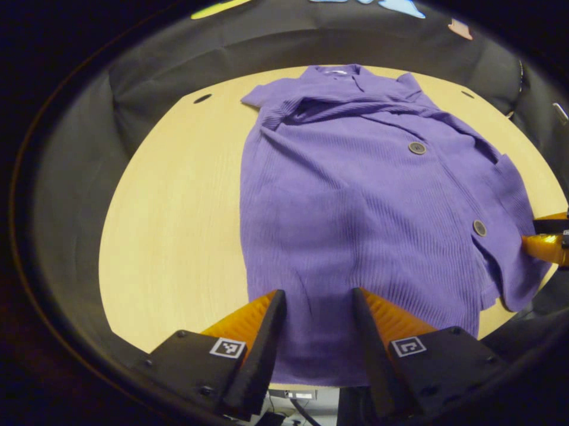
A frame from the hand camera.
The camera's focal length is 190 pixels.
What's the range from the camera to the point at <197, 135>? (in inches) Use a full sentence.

From where the picture was taken, the point at <197, 135> is about 12.3 in away.

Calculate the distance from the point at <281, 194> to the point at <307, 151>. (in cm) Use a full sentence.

The segment joining the point at <281, 194> and the point at <307, 151> has a length of 6.8 cm.

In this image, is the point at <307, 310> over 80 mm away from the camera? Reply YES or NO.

YES

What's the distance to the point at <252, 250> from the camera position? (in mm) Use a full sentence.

Seen from the camera, the point at <252, 250> lies at a depth of 172 mm.

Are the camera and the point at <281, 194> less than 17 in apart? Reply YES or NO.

YES

